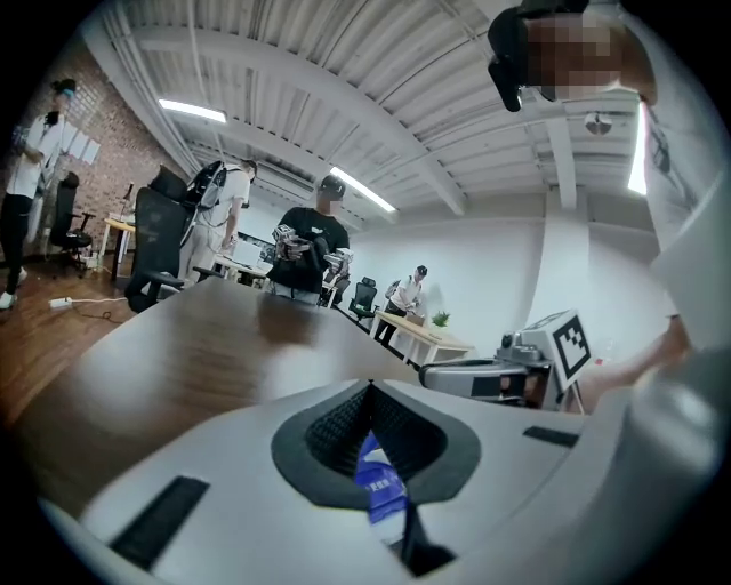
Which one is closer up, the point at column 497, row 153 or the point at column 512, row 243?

the point at column 497, row 153

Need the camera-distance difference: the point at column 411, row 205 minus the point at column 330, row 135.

1.3 meters

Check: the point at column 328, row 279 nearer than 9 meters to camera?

yes

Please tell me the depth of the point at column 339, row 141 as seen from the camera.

2.1 meters

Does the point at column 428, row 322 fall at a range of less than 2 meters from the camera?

no

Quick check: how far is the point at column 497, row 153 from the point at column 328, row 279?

4.5 meters

